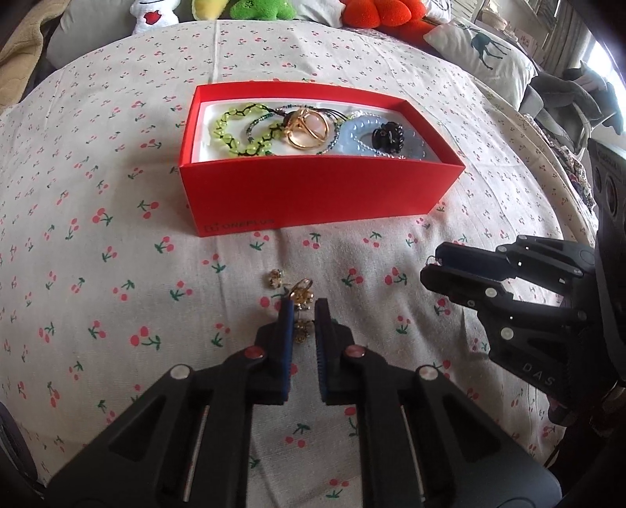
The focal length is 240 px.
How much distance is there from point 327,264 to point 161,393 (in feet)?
0.363

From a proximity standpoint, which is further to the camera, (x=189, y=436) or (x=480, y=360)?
(x=480, y=360)

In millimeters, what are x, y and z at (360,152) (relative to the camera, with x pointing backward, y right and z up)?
(-139, 36, 58)

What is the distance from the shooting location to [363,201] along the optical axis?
0.144 metres

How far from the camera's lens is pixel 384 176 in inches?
4.98

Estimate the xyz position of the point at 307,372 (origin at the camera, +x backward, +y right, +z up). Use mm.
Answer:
(-109, 2, -63)

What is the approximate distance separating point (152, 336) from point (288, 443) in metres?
0.086

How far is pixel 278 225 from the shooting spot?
0.145 metres

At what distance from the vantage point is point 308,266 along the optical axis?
0.140 metres

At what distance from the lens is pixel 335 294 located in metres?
0.135

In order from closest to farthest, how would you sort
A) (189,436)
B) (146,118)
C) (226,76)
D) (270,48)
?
1. (189,436)
2. (146,118)
3. (226,76)
4. (270,48)

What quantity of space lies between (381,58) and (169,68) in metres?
0.355

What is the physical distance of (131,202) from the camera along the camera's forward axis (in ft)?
0.421

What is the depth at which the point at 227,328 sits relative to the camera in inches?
4.45

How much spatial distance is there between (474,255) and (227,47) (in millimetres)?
387

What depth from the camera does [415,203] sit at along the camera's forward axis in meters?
0.160

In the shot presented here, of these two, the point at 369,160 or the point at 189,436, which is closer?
the point at 189,436

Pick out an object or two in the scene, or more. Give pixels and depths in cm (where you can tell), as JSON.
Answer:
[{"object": "red box", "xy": [313, 192], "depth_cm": 12.6}, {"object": "bed", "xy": [117, 195], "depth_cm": 12.7}, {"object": "shiny gold metal ring", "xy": [307, 129]}, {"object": "gold earrings", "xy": [299, 297], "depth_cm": 12.7}]
